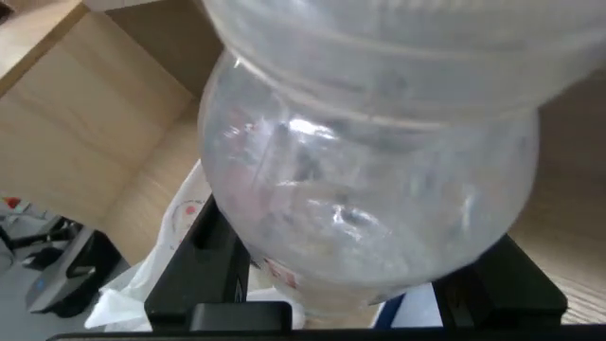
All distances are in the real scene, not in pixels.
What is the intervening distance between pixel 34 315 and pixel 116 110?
170.6 centimetres

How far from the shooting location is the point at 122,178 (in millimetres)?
637

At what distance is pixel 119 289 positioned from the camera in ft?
1.06

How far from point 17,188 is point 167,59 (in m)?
0.35

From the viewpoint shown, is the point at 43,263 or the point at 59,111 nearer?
the point at 59,111

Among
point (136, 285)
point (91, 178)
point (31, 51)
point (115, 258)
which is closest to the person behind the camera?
point (136, 285)

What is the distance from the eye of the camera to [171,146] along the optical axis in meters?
0.65

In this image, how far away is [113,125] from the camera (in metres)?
0.60

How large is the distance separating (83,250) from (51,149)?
1.25m

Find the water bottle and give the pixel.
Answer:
(368, 180)

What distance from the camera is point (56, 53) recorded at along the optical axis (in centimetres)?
50.9

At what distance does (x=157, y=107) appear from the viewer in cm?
64.4

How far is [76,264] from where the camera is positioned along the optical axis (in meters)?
1.52

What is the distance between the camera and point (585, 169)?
0.30 metres

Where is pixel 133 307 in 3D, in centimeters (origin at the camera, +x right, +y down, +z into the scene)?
(-15.8, 12.9, 28.4)

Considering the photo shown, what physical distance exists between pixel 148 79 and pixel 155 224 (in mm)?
292

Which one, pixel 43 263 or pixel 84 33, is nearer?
pixel 84 33

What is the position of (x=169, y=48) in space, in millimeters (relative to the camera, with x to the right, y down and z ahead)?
(-266, -239, 610)
